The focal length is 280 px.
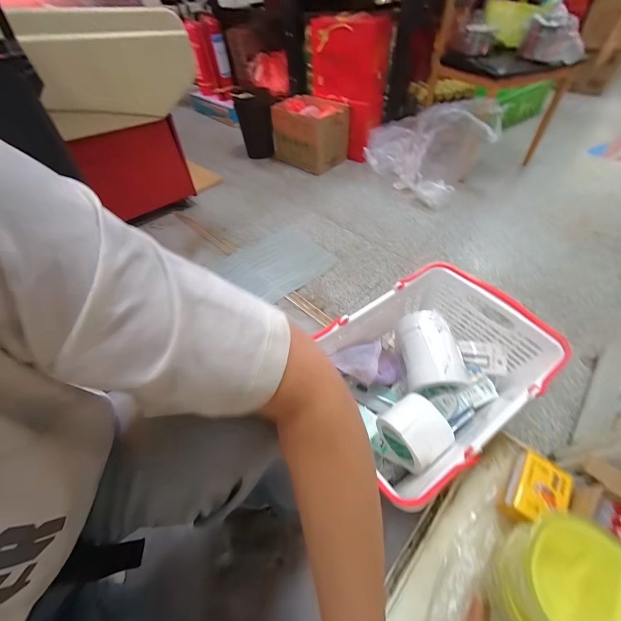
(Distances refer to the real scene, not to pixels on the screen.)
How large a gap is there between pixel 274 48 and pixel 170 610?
2.29 meters

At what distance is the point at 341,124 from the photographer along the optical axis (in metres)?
1.37

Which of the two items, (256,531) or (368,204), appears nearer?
(256,531)

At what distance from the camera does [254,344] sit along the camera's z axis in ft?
0.59

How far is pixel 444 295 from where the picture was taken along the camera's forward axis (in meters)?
0.67

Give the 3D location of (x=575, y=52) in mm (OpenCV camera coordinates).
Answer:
(933, -906, 995)

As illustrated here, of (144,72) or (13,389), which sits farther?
(144,72)

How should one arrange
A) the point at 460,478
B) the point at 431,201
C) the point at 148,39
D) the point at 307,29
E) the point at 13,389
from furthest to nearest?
the point at 307,29
the point at 431,201
the point at 148,39
the point at 460,478
the point at 13,389

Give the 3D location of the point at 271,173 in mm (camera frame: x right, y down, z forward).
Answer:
(-202, -700, 1445)

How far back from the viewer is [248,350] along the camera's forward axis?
17.7cm

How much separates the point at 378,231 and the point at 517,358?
28.16 inches

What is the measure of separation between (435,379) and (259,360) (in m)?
0.47

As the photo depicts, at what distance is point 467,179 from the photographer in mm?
1317

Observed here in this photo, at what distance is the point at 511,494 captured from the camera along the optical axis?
1.348 feet

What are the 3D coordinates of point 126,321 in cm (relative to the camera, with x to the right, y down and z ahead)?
(-8.9, 0.5, 13.7)

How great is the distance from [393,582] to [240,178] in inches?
59.82

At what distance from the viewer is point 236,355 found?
172 mm

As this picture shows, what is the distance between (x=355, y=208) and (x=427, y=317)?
0.78 m

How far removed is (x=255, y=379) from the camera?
0.594 ft

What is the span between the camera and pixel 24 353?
5.12 inches

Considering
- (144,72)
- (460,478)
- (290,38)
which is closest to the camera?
(460,478)

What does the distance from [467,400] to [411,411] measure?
0.19 m

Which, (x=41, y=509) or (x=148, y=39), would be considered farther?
(x=148, y=39)
